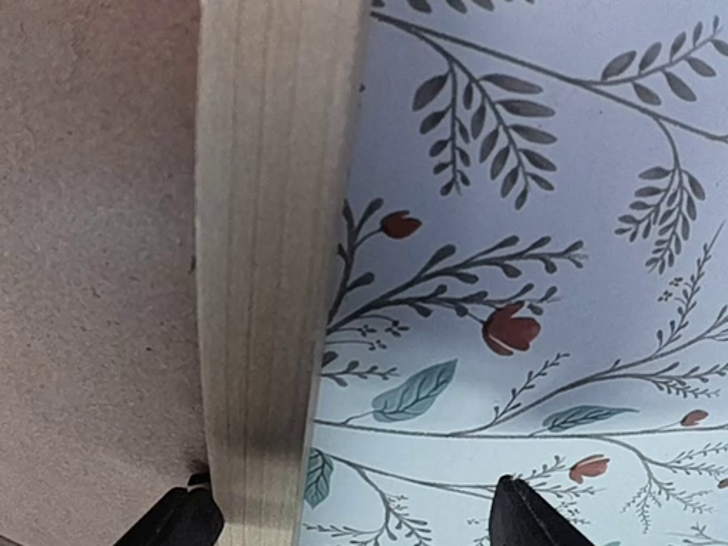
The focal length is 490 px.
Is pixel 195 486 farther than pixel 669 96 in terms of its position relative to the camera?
Yes

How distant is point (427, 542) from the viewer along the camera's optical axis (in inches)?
5.41

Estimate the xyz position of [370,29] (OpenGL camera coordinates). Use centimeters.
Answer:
(0.1, 3.8, -7.0)

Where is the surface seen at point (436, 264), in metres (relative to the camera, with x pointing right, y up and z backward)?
(0.013, 0.002, -0.090)

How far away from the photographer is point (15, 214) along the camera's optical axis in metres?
0.067

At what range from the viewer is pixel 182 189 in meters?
0.064

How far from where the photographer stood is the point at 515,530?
81 mm

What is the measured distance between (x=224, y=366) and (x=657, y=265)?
0.273 ft

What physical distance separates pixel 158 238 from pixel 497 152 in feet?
0.184

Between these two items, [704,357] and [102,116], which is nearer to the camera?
[102,116]

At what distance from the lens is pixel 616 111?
7.3 centimetres

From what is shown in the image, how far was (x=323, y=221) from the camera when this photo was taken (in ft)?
0.195

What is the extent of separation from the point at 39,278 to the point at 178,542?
2.14 inches

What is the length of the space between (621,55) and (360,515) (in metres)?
0.131

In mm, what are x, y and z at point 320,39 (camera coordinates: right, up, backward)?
(-5, 25, -49)

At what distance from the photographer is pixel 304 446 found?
8.1 centimetres

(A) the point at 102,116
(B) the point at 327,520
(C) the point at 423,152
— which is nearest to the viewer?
(A) the point at 102,116

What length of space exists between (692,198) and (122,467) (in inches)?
5.30

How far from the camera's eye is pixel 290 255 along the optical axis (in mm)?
62

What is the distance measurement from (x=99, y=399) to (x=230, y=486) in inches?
1.25

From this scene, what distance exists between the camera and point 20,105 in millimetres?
58

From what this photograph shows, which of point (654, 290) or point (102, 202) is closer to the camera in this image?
point (102, 202)

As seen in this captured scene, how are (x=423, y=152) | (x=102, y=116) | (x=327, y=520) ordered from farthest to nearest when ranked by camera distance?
1. (x=327, y=520)
2. (x=423, y=152)
3. (x=102, y=116)
